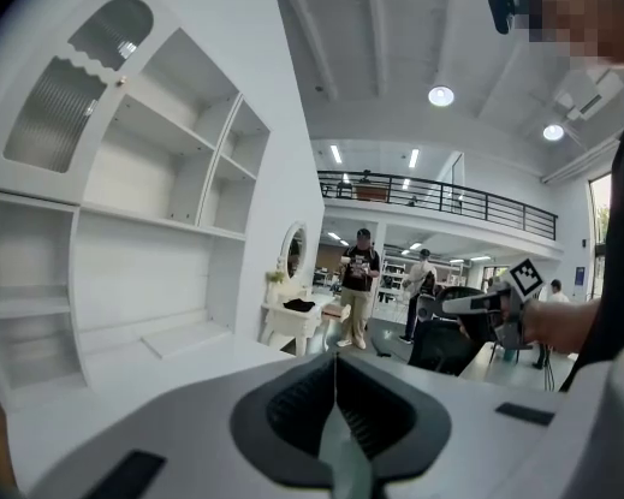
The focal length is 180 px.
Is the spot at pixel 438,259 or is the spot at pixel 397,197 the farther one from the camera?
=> the spot at pixel 438,259
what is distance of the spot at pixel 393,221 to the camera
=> 4.14 meters
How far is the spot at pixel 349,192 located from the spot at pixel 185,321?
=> 4.49 meters
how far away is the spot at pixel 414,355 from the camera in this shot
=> 0.75 meters
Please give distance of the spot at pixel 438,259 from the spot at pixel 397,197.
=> 2.70 meters
